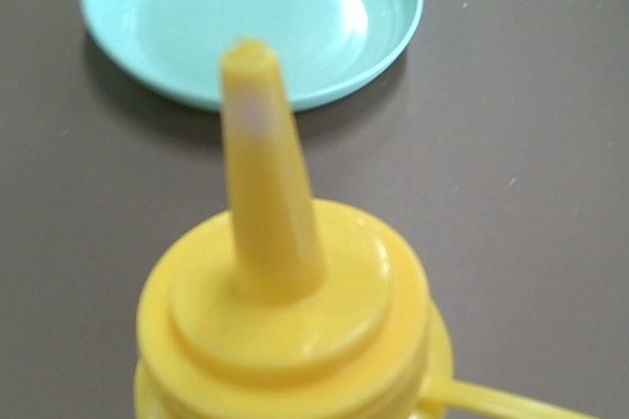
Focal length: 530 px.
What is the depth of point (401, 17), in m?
0.325
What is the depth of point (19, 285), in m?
0.242
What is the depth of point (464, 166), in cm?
29.6
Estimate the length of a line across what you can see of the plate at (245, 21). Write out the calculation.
Real span: about 18.5 cm
Edge pixels: (85, 21), (418, 21)
Apparent span = 418 - 85 = 333 px
